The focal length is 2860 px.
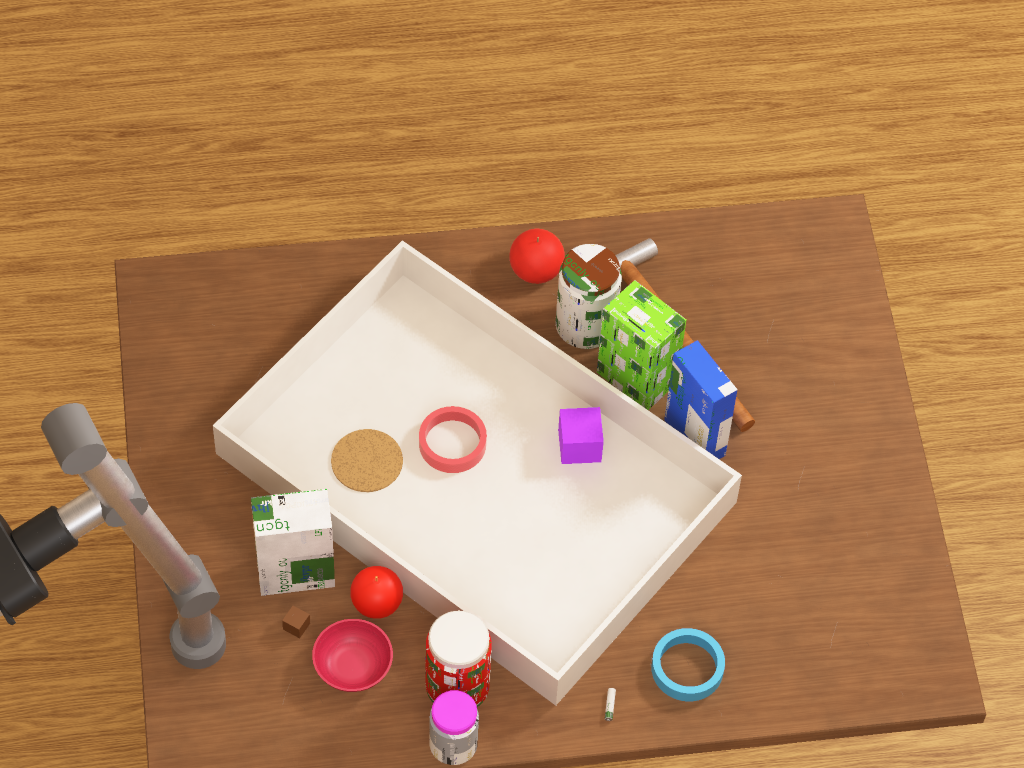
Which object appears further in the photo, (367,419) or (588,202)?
(588,202)

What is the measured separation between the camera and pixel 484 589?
12.640ft

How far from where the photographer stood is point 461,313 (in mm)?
4080

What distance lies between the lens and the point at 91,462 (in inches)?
127.75

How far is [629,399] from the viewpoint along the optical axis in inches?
154.87

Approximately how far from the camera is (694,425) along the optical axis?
12.845ft

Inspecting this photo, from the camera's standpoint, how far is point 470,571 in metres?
3.867

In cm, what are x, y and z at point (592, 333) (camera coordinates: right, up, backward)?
(11.3, 7.1, -402.5)

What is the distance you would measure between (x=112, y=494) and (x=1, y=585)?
17.4 centimetres

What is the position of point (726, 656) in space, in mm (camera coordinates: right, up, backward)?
(286, -363, -3813)

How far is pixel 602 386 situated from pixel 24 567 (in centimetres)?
93.2

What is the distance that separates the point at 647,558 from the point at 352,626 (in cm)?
41.4

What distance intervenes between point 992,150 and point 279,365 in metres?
1.754

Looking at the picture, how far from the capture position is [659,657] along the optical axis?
378.3 centimetres

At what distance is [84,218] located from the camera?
5.037m

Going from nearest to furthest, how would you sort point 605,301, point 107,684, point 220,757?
point 220,757 < point 605,301 < point 107,684

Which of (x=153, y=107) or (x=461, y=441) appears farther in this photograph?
(x=153, y=107)
